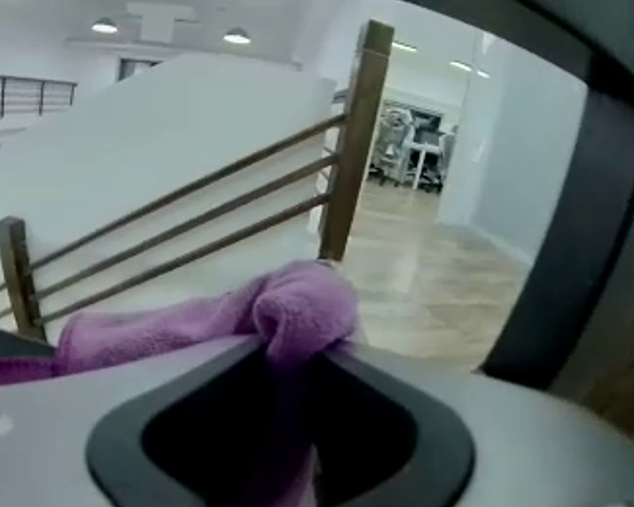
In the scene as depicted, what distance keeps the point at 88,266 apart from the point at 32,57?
676.1 cm

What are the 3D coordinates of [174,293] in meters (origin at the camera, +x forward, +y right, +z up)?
(1.601, -0.818, -0.255)

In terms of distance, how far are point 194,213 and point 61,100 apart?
25.178ft

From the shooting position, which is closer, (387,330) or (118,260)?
(387,330)

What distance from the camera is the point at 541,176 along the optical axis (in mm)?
2155

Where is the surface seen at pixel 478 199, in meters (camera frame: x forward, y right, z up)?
(2.902, 1.734, 0.516)

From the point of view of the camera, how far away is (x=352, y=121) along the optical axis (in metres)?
1.296

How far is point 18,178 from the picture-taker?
4.060 feet

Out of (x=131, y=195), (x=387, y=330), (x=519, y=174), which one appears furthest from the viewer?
(x=519, y=174)

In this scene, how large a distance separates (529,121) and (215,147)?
270.9 cm

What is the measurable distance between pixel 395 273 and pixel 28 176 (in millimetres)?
2277

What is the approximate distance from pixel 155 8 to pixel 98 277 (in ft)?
18.458

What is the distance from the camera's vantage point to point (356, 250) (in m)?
1.838

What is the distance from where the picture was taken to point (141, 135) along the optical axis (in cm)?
126.3

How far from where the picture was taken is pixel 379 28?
1100mm

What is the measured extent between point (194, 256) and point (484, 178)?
2877 mm

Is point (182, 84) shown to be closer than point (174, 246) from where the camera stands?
Yes

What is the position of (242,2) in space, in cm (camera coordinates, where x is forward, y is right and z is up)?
(461.2, -150.6, 524.1)

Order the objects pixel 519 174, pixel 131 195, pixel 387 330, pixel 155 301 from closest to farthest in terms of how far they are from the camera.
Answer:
pixel 387 330 < pixel 131 195 < pixel 155 301 < pixel 519 174

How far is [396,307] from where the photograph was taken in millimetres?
1345

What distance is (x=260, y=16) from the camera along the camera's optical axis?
5.026 m

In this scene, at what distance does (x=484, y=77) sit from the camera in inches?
93.31

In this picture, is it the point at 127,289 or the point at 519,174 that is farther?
the point at 519,174
